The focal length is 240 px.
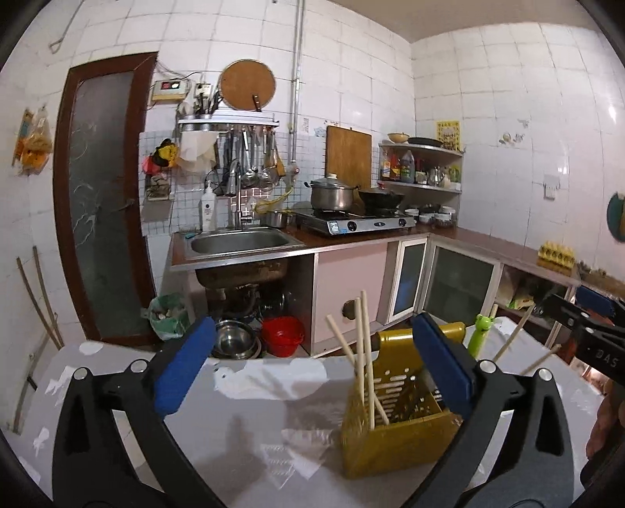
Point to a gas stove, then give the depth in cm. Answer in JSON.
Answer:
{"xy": [356, 223], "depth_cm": 124.2}

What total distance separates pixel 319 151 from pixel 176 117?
97.6 cm

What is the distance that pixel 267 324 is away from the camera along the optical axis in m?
1.262

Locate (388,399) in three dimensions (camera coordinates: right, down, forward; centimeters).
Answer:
(8.9, 17.6, 23.3)

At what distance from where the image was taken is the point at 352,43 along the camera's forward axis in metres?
1.453

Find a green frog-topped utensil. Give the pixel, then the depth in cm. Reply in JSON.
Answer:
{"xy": [483, 332], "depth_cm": 20.2}

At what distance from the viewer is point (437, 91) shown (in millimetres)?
1711

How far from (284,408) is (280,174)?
132.3cm

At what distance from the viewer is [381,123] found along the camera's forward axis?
1816mm

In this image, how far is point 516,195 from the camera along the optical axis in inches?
52.02

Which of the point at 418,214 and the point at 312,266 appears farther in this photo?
the point at 418,214

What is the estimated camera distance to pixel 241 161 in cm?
125.1

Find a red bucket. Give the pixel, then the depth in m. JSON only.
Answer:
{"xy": [281, 334], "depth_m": 1.241}

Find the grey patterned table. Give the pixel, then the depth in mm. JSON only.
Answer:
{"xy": [234, 430], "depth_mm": 236}

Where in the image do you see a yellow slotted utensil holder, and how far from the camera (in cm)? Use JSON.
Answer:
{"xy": [395, 442], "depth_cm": 15.2}

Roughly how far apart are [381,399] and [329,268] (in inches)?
38.29

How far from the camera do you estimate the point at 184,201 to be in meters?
1.229

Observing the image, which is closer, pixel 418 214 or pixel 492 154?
pixel 492 154

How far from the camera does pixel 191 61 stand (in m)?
0.972

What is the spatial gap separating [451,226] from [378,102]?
4.020ft

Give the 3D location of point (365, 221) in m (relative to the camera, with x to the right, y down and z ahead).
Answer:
(0.290, -0.147, 1.283)

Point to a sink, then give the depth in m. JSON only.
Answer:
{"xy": [238, 242], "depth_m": 1.105}
